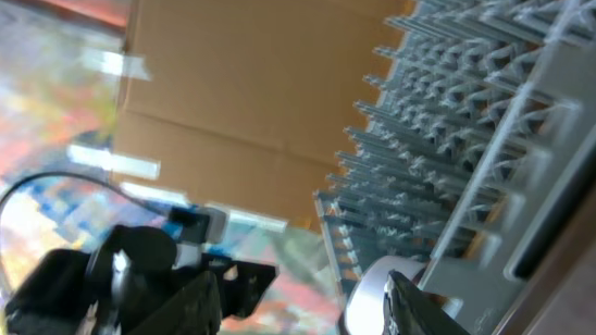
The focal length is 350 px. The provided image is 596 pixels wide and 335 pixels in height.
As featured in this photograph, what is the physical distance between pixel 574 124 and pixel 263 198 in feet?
2.611

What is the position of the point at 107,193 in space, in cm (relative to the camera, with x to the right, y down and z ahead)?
(-52.4, 7.0, 96.1)

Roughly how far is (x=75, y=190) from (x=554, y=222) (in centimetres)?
105.4

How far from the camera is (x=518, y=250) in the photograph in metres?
0.297

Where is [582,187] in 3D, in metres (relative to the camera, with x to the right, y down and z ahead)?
(0.225, 0.016, 0.277)

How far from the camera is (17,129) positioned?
2.899ft

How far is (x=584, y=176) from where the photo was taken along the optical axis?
274 millimetres

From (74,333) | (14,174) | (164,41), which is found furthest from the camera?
(14,174)

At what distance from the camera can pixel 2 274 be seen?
1.030 metres

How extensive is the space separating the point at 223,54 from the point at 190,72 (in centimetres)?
9.1

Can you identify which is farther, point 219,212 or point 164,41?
point 164,41

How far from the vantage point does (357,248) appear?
59.0 cm

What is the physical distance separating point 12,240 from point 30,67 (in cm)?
50.8

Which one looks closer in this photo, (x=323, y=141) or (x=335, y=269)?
(x=335, y=269)

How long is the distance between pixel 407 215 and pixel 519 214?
24.7cm

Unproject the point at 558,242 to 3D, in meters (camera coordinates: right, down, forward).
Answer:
(0.216, 0.062, 0.290)

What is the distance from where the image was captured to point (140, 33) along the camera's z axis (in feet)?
2.668

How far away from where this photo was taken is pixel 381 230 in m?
0.627

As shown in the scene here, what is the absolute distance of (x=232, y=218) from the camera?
3.302 feet

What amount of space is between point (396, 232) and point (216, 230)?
28.7 cm

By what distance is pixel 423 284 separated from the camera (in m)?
0.309

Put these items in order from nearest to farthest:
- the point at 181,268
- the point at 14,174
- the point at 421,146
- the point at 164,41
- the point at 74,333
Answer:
the point at 74,333 → the point at 181,268 → the point at 421,146 → the point at 164,41 → the point at 14,174

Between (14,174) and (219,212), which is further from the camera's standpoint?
(14,174)
